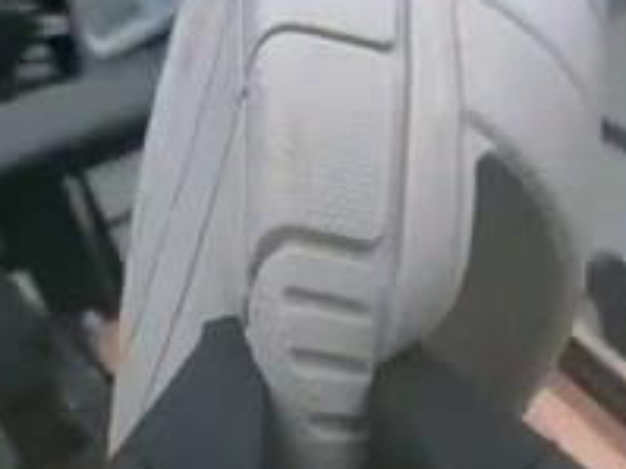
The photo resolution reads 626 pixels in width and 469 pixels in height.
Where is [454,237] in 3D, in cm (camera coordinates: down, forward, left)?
(0.0, 10.0, -1.3)

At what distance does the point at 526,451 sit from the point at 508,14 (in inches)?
2.06

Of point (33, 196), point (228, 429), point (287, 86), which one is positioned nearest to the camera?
point (228, 429)

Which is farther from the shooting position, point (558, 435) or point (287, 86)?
point (558, 435)

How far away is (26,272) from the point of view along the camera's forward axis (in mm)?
1063

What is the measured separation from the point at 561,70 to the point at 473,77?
11mm

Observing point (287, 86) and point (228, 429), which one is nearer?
point (228, 429)

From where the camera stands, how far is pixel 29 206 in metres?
1.034

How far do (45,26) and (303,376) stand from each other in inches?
16.59

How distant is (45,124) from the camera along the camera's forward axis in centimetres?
105.4

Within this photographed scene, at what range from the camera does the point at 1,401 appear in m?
0.753

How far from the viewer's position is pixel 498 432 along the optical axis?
80mm

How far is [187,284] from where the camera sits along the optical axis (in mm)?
119

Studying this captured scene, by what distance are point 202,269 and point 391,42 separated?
1.32 inches

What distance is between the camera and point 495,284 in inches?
4.48

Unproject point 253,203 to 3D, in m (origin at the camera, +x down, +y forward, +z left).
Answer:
(-0.003, 0.097, 0.006)

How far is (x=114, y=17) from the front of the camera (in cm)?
121.6

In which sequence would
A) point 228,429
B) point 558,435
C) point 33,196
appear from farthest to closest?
point 33,196, point 558,435, point 228,429

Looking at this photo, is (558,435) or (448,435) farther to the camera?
(558,435)

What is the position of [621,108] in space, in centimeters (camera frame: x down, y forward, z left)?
(-34.5, 283.1, -82.5)

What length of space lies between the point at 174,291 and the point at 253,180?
3.1 cm

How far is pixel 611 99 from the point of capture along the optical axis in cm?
289.0

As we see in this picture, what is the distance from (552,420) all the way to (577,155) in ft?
2.103
